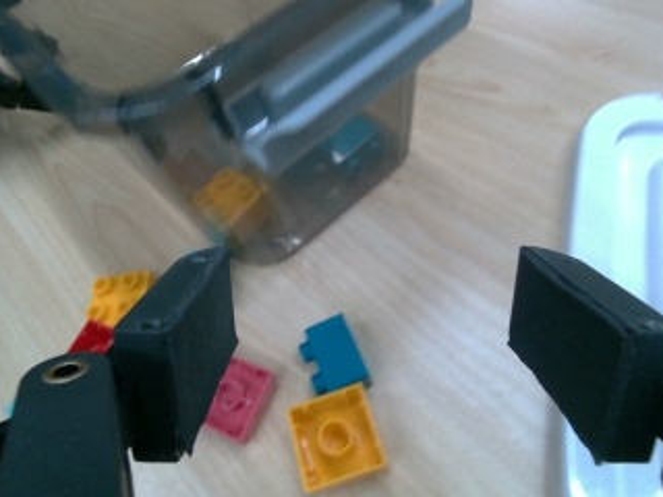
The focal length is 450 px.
The camera is separated from the small coloured plastic building bricks at pixel (334, 435) by 7 inches.
The camera is separated from the blue brick at pixel (334, 353) by 8 inches.
The camera is separated from the point at (334, 71) by 6 inches.
The camera is separated from the point at (216, 42) by 14 inches.
